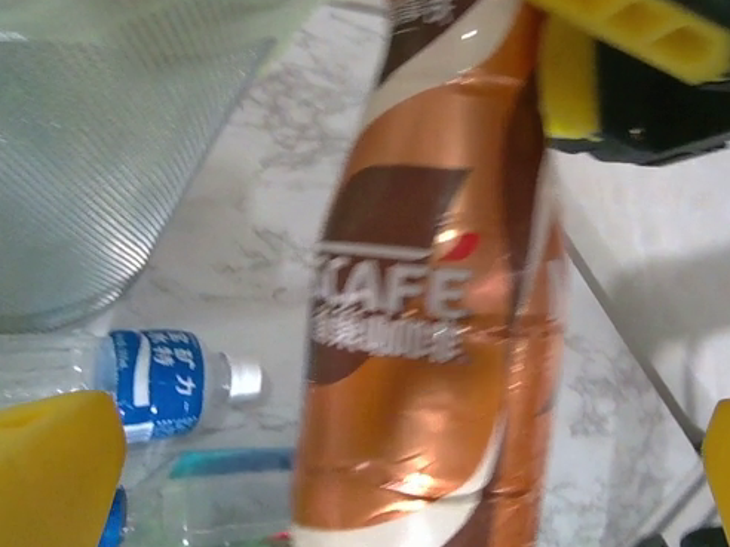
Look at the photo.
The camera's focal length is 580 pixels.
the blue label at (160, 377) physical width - 4.4 centimeters.
